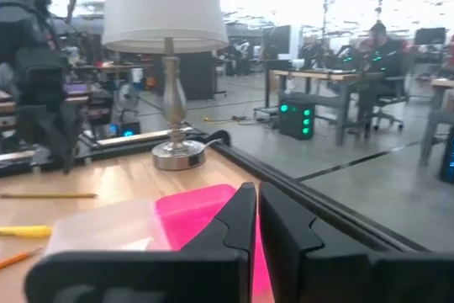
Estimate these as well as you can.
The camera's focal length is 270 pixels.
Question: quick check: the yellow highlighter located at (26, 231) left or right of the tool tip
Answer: left

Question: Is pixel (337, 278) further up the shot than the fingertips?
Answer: No.

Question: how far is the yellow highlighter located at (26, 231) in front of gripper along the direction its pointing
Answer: 23.4 centimeters more.

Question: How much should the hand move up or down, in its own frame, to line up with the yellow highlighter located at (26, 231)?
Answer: Go 19.6 centimeters down.

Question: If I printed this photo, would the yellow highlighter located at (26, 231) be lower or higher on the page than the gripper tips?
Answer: In the photo, the yellow highlighter located at (26, 231) appears lower than the gripper tips.

